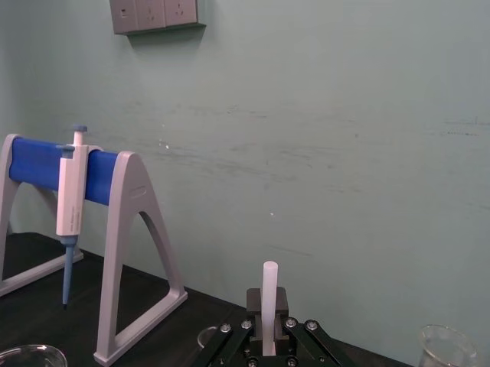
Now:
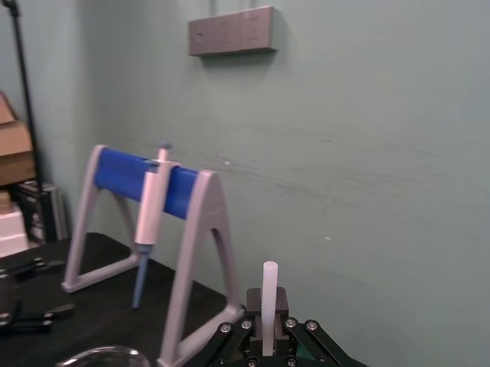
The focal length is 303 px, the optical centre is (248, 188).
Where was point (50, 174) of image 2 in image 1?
out of view
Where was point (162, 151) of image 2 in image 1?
[77, 135]
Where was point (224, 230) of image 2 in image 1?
[154, 212]
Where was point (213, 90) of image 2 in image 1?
[144, 71]
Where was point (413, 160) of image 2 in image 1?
[344, 130]
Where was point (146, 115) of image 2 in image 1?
[76, 101]
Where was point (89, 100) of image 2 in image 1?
[8, 88]
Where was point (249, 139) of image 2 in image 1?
[186, 121]
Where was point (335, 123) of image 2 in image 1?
[269, 98]
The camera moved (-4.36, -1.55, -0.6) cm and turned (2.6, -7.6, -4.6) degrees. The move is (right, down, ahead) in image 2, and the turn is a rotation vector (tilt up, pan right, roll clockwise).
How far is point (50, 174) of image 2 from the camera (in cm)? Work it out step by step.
Same point in image 1: out of view, so can't triangulate
Estimated depth ≈ 157.8 cm
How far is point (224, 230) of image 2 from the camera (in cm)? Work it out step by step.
Same point in image 1: (154, 212)
Lens distortion: small
With the camera's turn undone = (154, 212) rotated by (-2.6, 7.6, 4.6) degrees = (194, 219)
Shift in x = 194 - 224 = -30 px
Pixels from centre = 194 - 248 = -54 px
Depth = (focal length * move right - pixels from centre * move ahead) / shift = (303 * (-4.36) - (-54) * (-0.6)) / (-30) = (-1321.08 - 32.4) / (-30) = -1353.48 / (-30) = 45.1 cm
